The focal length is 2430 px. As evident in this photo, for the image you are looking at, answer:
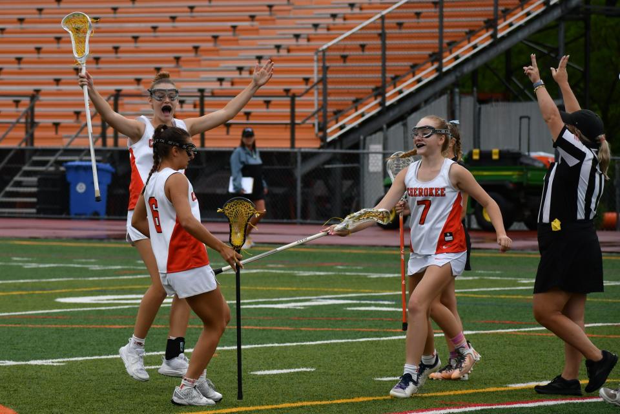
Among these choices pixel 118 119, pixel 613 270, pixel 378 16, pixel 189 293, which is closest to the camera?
pixel 189 293

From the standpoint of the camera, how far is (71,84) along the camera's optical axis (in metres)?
67.7

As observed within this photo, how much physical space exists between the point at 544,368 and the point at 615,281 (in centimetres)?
1417

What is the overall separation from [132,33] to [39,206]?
526 inches

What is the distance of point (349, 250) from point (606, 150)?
88.1ft

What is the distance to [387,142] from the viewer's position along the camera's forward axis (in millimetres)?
58062

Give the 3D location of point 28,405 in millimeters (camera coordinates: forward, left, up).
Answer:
(14656, 1697, -1198)

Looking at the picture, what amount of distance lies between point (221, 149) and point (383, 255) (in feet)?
52.6

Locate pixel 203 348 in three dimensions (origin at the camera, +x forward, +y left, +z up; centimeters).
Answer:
(1462, 64, -85)

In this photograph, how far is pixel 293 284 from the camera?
100 feet

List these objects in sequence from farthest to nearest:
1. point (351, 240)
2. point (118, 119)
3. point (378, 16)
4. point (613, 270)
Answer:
point (378, 16) > point (351, 240) > point (613, 270) > point (118, 119)

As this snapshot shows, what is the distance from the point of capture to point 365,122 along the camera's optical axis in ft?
190

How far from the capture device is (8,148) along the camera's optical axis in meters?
60.4

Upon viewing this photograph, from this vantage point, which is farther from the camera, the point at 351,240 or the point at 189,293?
the point at 351,240

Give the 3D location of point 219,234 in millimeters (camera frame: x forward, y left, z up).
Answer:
(47844, 1788, -541)

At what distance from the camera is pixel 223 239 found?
44781 mm

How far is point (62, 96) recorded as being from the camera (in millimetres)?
66625

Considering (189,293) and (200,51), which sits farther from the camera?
(200,51)

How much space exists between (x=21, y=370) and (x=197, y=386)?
284 centimetres

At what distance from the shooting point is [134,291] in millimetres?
28922

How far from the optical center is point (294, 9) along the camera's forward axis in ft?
227

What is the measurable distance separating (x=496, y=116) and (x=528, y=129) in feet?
26.9

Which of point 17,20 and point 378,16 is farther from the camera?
point 17,20
